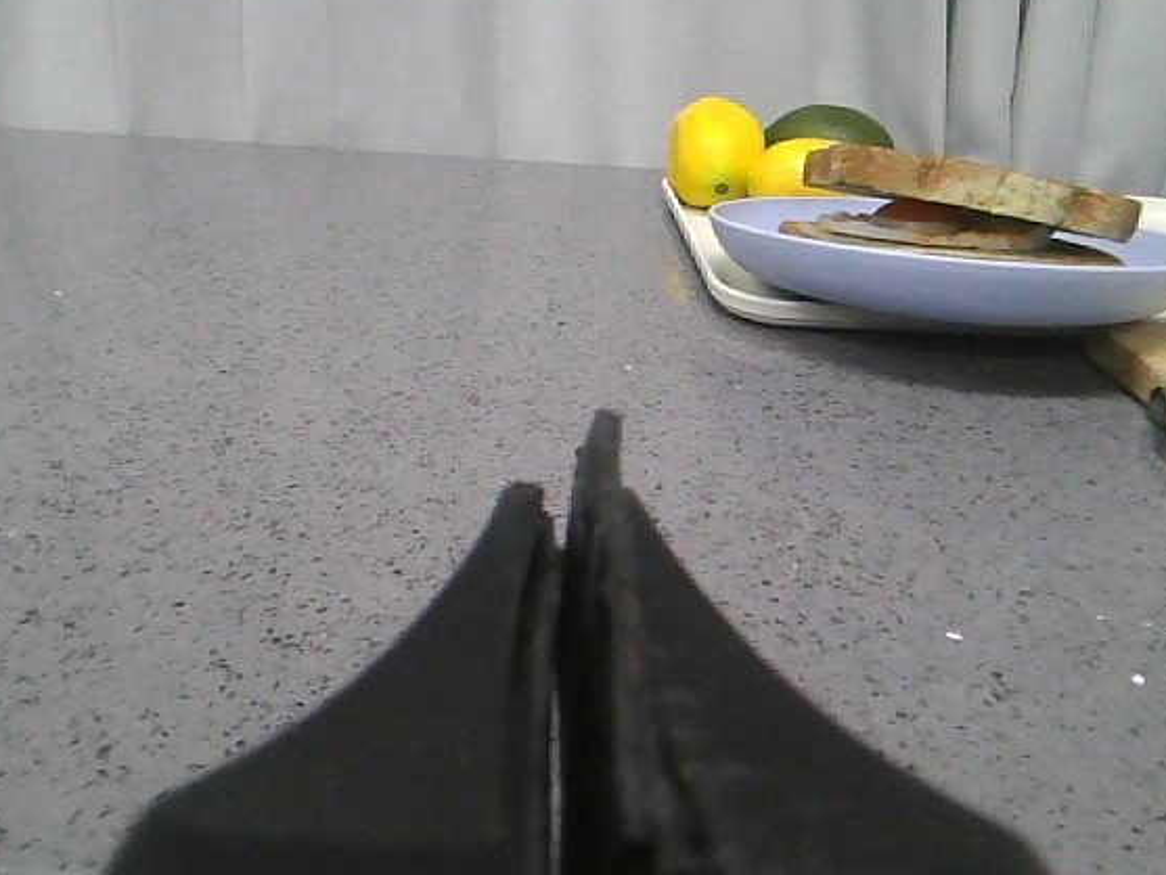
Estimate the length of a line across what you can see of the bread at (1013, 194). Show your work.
True span ≈ 13.8 cm
Opposite edges: (809, 158), (1136, 217)
Span in pixels = sqrt((1136 - 809)^2 + (217 - 158)^2) = 332 px
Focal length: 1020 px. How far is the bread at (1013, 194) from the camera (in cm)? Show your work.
Depth = focal length * true span / span in pixels = 1020 * 13.8 / 332 = 42.4 cm
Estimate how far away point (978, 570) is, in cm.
28.9
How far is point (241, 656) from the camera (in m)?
0.238
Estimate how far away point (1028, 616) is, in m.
0.271
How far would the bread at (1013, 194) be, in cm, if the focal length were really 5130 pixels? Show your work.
Depth = focal length * true span / span in pixels = 5130 * 13.8 / 332 = 213.2 cm
